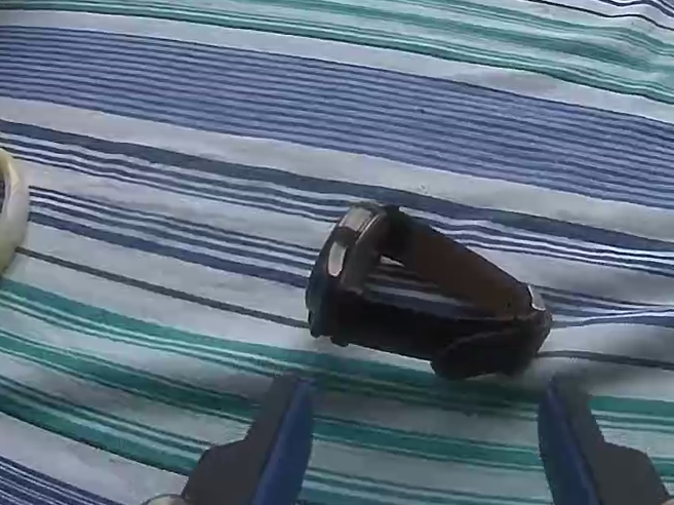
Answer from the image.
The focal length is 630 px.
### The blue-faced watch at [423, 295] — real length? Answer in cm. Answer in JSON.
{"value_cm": 7.1}

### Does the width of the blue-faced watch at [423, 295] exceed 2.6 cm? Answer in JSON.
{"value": true}

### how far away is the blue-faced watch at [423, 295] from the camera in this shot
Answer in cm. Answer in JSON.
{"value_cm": 18.2}

